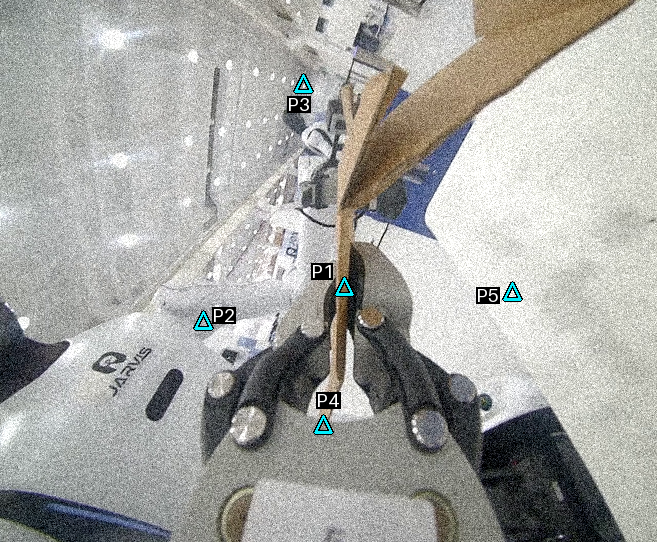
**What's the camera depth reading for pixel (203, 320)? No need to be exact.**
21 inches

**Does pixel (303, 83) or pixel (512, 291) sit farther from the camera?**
pixel (303, 83)

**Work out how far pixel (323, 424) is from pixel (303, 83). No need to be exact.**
350 inches

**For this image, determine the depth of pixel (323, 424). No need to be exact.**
2 inches

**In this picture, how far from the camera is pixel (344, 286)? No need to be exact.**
4 inches

